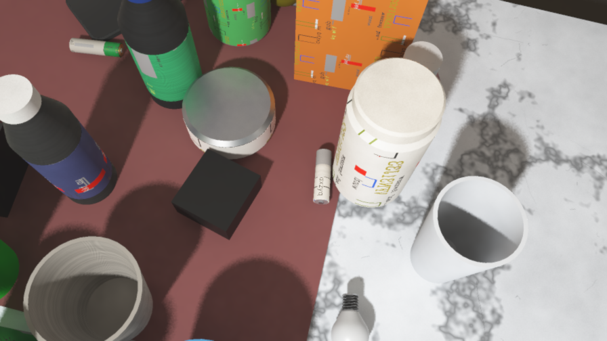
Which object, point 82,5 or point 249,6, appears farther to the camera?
point 82,5

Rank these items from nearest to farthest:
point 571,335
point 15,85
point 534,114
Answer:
point 15,85, point 571,335, point 534,114

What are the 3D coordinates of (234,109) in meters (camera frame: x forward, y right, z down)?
(0.454, -0.062, -0.056)

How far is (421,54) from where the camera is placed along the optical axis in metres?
0.393

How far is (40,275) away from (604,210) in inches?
18.95

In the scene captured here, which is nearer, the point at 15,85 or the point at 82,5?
the point at 15,85

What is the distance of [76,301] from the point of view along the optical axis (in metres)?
0.398

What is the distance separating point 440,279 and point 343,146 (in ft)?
0.452

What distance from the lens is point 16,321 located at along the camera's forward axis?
412mm

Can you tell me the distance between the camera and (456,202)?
388 millimetres

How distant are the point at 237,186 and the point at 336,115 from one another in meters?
0.129

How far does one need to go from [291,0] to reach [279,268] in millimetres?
277

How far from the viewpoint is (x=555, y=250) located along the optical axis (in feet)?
1.481

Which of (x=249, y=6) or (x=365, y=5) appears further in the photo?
(x=249, y=6)

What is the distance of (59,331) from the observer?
35.8cm

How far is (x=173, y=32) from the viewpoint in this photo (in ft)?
1.312

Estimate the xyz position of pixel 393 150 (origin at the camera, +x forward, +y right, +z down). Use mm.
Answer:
(344, 62, -14)

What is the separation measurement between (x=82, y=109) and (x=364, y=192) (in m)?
0.285

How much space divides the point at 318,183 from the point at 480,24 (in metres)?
0.267

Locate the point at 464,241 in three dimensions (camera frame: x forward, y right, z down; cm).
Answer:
(42.9, 13.8, 6.1)

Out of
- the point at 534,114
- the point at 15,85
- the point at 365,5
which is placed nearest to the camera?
the point at 15,85

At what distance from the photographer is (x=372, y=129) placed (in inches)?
13.18

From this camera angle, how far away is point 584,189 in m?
0.476
